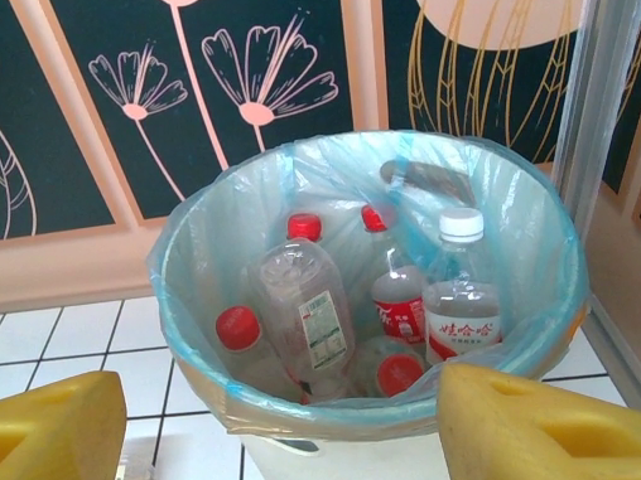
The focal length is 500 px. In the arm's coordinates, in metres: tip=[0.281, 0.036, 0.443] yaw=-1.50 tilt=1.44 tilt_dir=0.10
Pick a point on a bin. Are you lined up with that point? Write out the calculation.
Bin: pixel (352, 451)
Spot straight below the gripper: below the image
Gap right in the image ≈ 0.010 m
Gap up in the image ≈ 0.082 m
Image right, in the arm's axes = (cos(yaw), sin(yaw)) = (cos(-1.50), sin(-1.50)) = (0.071, -0.997)
Image up, in the arm's axes = (-sin(yaw), cos(yaw)) = (0.997, 0.071)
Move = gap right × image right + gap up × image up = 0.010 × (0.071, -0.997) + 0.082 × (0.997, 0.071) = (0.082, -0.004) m
New position = tip + move = (0.281, 0.036) + (0.082, -0.004) = (0.363, 0.032) m
Distance to move = √(0.082² + (-0.004)²) = 0.082 m
Lined up (within 0.02 m)? 0.082 ≥ 0.02, so no
